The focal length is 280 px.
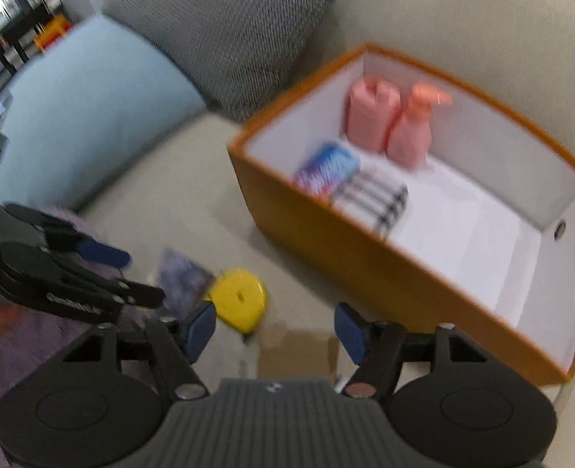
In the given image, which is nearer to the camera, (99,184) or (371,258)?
(371,258)

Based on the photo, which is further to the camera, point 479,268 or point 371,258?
point 479,268

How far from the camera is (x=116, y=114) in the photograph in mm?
308

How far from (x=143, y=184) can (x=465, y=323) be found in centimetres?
36.3

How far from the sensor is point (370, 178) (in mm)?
271

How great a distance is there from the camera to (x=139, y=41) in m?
0.35

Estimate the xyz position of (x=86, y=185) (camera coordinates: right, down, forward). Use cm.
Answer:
(-26.2, -6.5, 31.6)

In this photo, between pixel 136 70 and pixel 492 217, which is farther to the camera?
pixel 136 70

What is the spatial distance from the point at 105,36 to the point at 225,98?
0.28 meters

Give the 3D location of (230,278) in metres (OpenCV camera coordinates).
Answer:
(-0.051, 0.040, 0.257)

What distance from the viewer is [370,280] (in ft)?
0.62

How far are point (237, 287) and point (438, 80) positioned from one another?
0.27 metres

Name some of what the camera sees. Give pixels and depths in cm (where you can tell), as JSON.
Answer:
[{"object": "orange storage box", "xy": [358, 244], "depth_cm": 16.2}, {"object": "brown box", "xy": [296, 351]}, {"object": "tape measure", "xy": [240, 297], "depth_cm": 25.3}, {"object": "blue packet", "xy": [329, 168], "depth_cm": 28.4}]

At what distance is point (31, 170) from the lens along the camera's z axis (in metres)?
0.27

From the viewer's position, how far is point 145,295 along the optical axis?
201 millimetres

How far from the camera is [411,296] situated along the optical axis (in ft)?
0.54

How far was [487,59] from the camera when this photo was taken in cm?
19.9

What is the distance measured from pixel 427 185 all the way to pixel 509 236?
106mm
